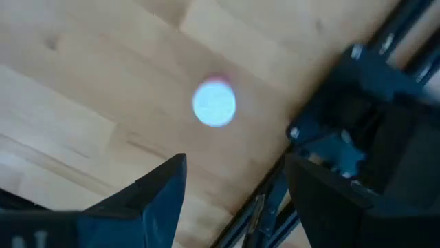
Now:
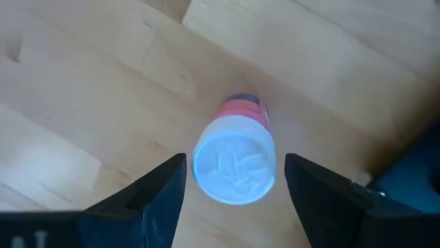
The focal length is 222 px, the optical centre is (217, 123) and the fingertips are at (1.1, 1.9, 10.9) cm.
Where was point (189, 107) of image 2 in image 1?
[181, 85]
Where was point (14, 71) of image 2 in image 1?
[52, 58]
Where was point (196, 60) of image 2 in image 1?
[187, 53]
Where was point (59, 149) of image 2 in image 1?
[81, 116]
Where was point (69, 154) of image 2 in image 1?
[89, 120]
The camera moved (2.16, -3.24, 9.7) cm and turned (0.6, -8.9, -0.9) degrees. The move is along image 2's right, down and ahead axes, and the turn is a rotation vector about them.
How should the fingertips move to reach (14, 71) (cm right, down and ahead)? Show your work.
Same point in image 1: (52, 58)
Lens distortion: small
With the camera's turn undone = (52, 58) rotated by (-0.6, 8.9, 0.9) degrees = (102, 64)
Parallax in x = 102 − 14 = 88 px
Pixels from centre = 102 − 217 = -115 px
Depth = (focal length × move right − pixels from centre × move ahead) / parallax = (222 × 2.16 − (-115) × 9.7) / 88 = (479.52 − (-1115.5)) / 88 = 1595.02 / 88 = 18.1 cm
Right of the camera ≈ -16.8 cm
Down from the camera ≈ -4.3 cm
Offset = (right, down, depth) − fingertips = (-16.8, -4.3, 18.1) − (1.1, 1.9, 10.9) = (-17.9, -6.2, 7.2) cm
Between the fingers? no
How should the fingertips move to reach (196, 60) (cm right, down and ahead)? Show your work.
Same point in image 1: (187, 53)
Lens distortion: small
With the camera's turn undone = (187, 53) rotated by (-0.6, 8.9, 0.9) degrees = (223, 56)
Parallax in x = 223 − 196 = 27 px
Pixels from centre = 223 − 217 = 6 px
Depth = (focal length × move right − pixels from centre × move ahead) / parallax = (222 × 2.16 − 6 × 9.7) / 27 = (479.52 − 58.2) / 27 = 421.32 / 27 = 15.6 cm
Right of the camera = (x − centre x) × depth / focal length = (196 − 217) × 15.6 / 222 = -1.5 cm
Down from the camera = (y − centre y) × depth / focal length = (60 − 123) × 15.6 / 222 = -4.4 cm
Offset = (right, down, depth) − fingertips = (-1.5, -4.4, 15.6) − (1.1, 1.9, 10.9) = (-2.6, -6.3, 4.7) cm
Between the fingers? no
